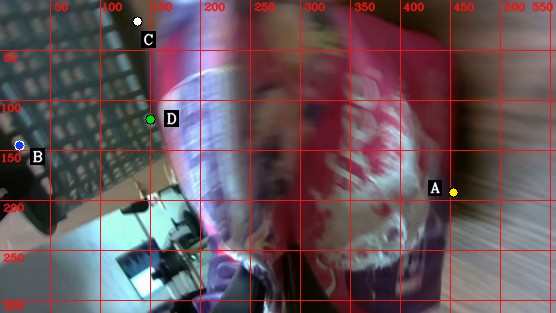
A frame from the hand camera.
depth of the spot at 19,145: 408 millimetres
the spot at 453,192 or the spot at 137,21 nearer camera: the spot at 453,192
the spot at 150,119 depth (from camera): 523 millimetres
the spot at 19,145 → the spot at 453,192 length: 537 millimetres
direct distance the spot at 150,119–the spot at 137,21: 170 millimetres
